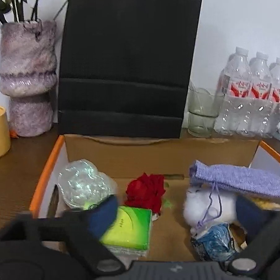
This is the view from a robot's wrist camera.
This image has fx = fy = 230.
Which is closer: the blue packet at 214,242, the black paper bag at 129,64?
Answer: the blue packet
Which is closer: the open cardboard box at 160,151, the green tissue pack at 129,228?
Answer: the green tissue pack
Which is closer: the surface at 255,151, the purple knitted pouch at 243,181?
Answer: the purple knitted pouch at 243,181
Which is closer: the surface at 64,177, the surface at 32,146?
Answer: the surface at 64,177
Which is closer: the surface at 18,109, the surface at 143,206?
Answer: the surface at 143,206
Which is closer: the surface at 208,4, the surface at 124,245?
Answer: the surface at 124,245
